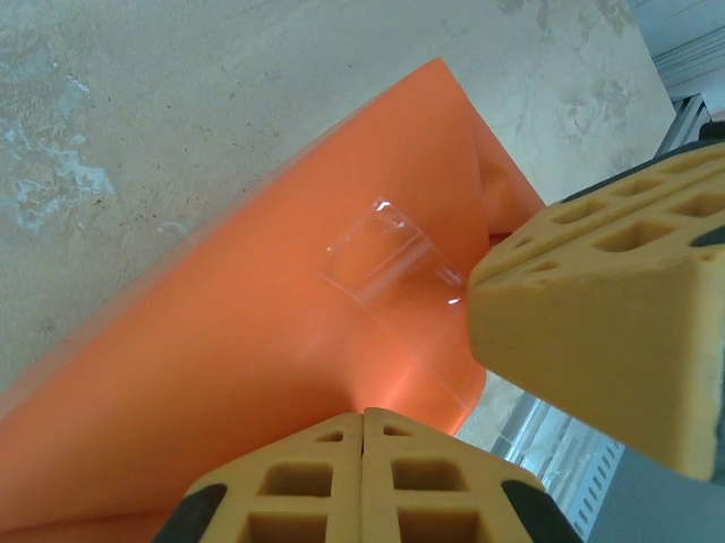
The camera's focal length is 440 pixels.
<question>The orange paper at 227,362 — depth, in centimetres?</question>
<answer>8.2 centimetres</answer>
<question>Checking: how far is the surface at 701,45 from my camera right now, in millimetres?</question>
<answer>551 millimetres</answer>
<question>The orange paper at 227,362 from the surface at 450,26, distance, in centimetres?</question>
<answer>34.5 centimetres</answer>
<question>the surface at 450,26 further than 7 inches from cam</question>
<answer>Yes</answer>
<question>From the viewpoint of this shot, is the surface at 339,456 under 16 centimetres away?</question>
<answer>Yes</answer>
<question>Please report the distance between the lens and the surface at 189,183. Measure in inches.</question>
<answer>8.9 inches</answer>
